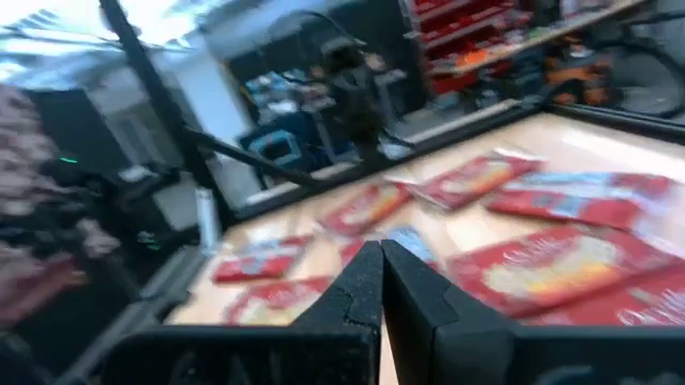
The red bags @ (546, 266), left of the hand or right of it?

right

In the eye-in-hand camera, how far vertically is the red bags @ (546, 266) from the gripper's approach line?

down 4.3in

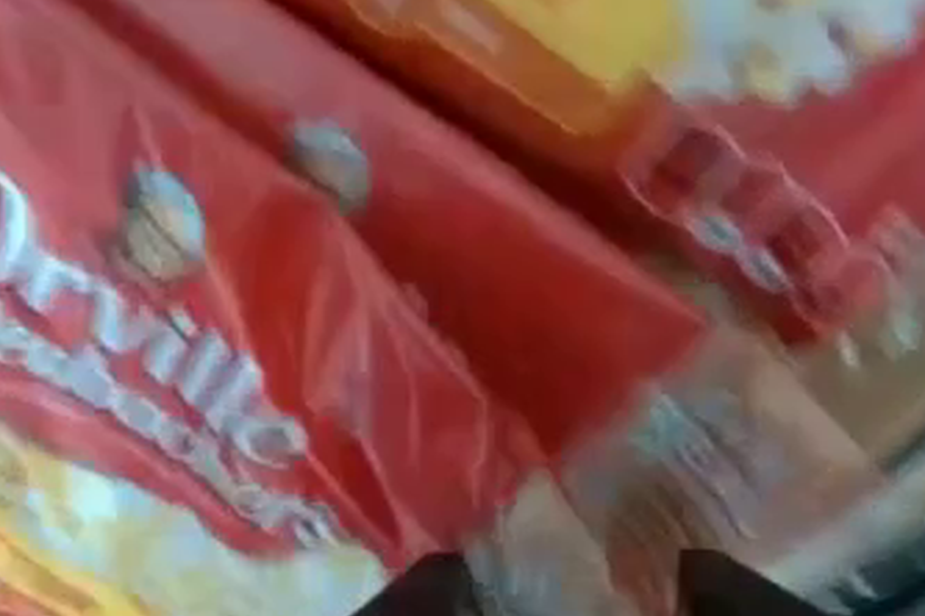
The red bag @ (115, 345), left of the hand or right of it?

left

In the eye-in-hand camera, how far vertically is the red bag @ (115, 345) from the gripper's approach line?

up 1.0in

